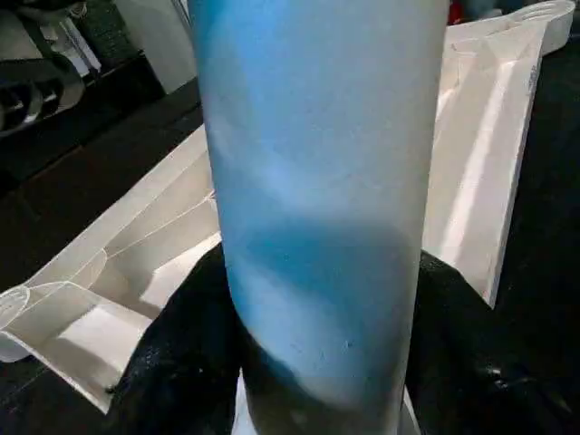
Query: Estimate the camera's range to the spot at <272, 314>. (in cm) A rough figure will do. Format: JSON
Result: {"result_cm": 7}
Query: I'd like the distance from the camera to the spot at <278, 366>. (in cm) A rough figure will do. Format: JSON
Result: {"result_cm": 7}
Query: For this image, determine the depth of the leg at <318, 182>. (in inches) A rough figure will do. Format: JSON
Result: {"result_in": 2}
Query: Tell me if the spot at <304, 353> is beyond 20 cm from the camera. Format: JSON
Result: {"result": false}
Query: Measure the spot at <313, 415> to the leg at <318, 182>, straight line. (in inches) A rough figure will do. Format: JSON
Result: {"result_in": 2}
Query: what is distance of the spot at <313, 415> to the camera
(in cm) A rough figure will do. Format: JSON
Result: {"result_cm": 7}
